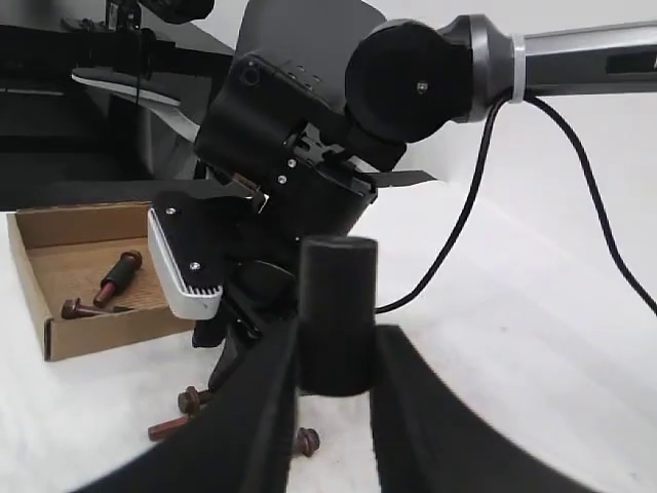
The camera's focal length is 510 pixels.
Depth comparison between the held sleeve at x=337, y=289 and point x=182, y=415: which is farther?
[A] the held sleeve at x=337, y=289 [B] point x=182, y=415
B
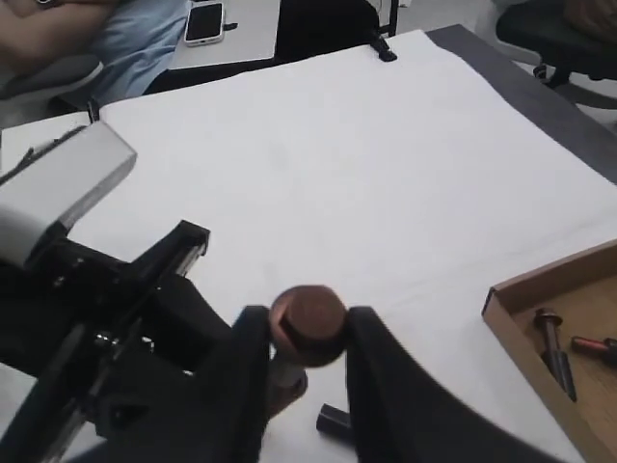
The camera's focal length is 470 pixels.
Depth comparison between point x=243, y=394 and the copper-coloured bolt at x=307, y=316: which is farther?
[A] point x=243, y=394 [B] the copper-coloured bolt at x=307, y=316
B
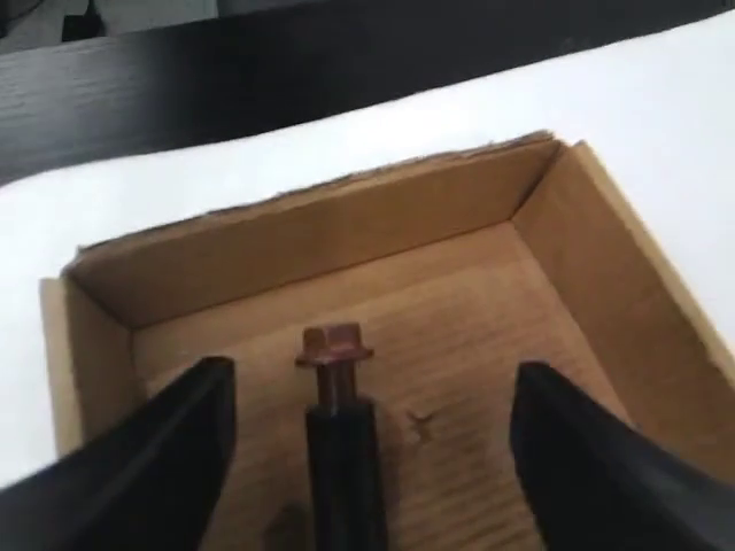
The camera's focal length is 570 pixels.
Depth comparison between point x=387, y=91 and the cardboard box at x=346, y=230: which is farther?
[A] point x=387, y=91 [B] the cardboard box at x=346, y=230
A
